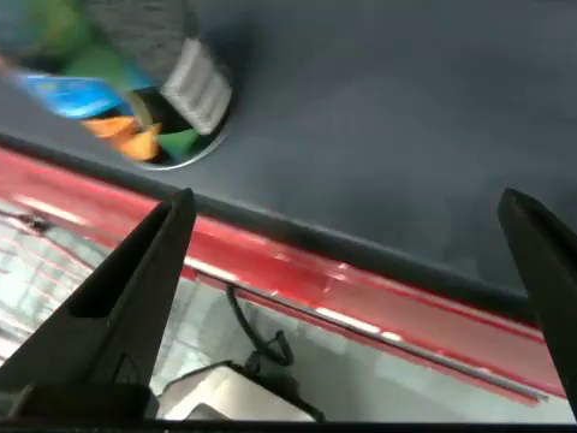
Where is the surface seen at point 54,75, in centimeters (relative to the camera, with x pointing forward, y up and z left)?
(13.5, 4.6, 7.5)

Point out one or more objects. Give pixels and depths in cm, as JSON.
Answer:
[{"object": "green can", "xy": [100, 83], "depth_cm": 14.0}]

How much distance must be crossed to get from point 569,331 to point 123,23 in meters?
0.152

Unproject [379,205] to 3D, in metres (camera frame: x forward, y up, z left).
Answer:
(0.167, 0.005, -0.039)

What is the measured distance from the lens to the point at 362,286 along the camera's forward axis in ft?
0.533

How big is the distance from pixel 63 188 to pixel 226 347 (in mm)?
923

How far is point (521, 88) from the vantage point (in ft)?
0.554

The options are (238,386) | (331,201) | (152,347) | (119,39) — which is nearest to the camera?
(152,347)

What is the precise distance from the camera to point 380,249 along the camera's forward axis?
6.30 inches

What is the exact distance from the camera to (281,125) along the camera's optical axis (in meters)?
0.191

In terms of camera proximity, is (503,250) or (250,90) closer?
(503,250)

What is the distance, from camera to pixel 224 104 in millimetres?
187

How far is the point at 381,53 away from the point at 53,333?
0.580 ft

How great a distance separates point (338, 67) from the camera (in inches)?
7.66

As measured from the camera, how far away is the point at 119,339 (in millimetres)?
81

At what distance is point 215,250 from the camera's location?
0.640 feet

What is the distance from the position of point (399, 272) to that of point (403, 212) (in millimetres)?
25

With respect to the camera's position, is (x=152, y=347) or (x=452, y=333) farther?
(x=452, y=333)
